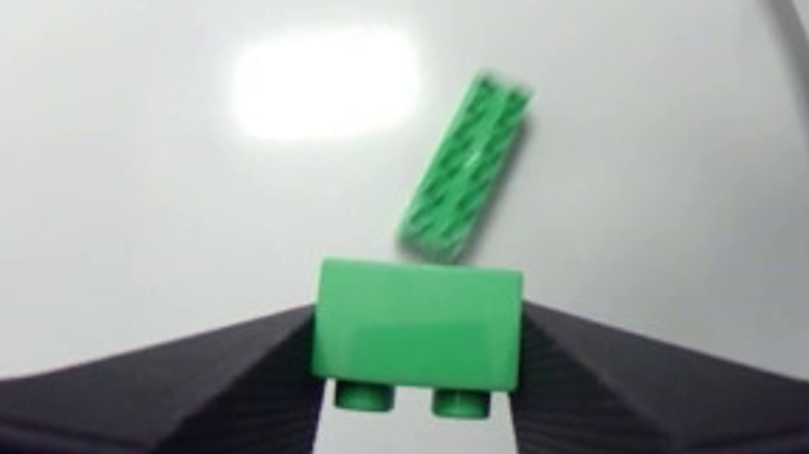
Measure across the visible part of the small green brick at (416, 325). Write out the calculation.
Real size ~ 1.8 cm
Opposite edges: (413, 385), (420, 267)
Size in pixels = sqrt((420 - 413)**2 + (385 - 267)**2) = 118 px
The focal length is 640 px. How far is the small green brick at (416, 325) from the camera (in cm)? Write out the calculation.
Distance from the camera = focal length * real size / size in pixels = 640 * 1.8 / 118 = 9.8 cm
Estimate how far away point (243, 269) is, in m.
0.300
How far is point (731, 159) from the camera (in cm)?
33.4
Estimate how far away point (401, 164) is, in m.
0.325
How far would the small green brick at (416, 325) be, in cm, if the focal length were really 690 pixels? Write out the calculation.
Distance from the camera = focal length * real size / size in pixels = 690 * 1.8 / 118 = 10.5 cm
